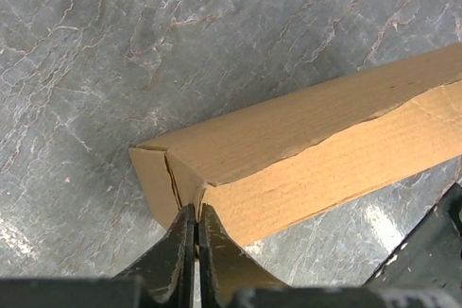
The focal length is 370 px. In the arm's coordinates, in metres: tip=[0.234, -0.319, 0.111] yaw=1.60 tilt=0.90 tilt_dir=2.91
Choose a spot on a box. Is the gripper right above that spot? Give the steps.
Box: at (270, 183)
Where the gripper would land: (163, 202)
Error right in the image ≈ 0.035 m
Error up in the image ≈ 0.012 m
Image right, in the arm's axes = (cos(yaw), sin(yaw)) = (cos(1.60), sin(1.60)) = (-0.029, 1.000)
Image up, in the arm's axes = (-sin(yaw), cos(yaw)) = (-1.000, -0.029)
Move = error right × image right + error up × image up = 0.035 × (-0.029, 1.000) + 0.012 × (-1.000, -0.029) = (-0.013, 0.035) m
Goal = tip + move = (0.234, -0.319) + (-0.013, 0.035) = (0.221, -0.284) m
Length of the move = √((-0.013)² + 0.035²) = 0.037 m
Lined up (within 0.02 m)? 0.037 ≥ 0.02, so no
